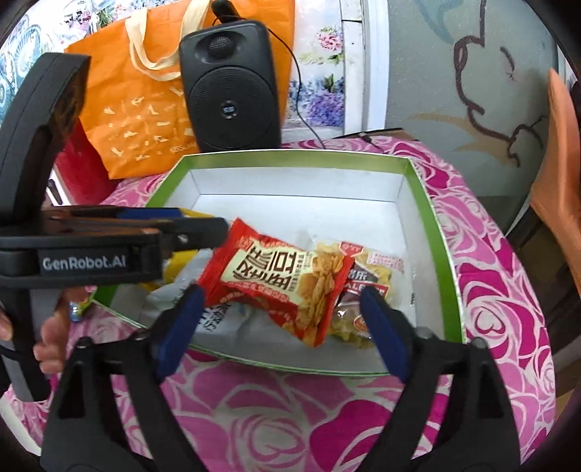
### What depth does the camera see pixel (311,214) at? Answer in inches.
10.2 in from the camera.

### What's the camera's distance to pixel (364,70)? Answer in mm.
About 312 mm from the camera.

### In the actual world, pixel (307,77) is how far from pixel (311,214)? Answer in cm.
Looks like 27.4 cm.

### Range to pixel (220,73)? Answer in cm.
I'd say 21.7 cm.

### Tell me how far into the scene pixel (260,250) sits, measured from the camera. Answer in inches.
Roughly 6.6 in.

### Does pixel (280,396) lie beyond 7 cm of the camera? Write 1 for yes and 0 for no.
1

